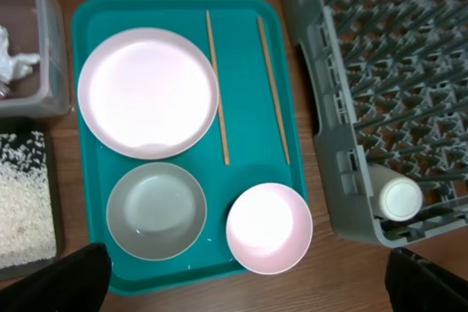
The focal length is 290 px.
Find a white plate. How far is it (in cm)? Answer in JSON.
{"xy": [148, 88], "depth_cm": 41.2}
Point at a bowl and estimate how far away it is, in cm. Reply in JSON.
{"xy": [156, 205], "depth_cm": 39.1}
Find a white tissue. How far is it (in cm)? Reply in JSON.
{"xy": [11, 68], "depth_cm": 35.2}
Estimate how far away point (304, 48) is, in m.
0.439
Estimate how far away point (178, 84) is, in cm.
42.2
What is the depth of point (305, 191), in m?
0.436
